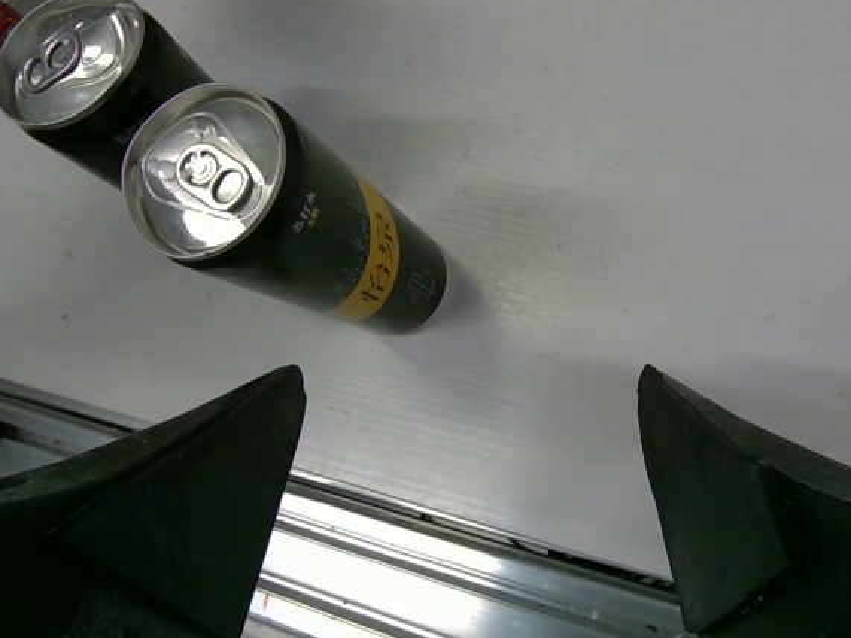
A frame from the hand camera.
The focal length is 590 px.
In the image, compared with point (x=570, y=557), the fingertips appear higher.
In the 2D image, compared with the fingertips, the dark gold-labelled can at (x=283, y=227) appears higher.
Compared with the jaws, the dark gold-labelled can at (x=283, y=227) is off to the left.
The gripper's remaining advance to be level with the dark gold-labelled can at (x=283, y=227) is 4 cm.
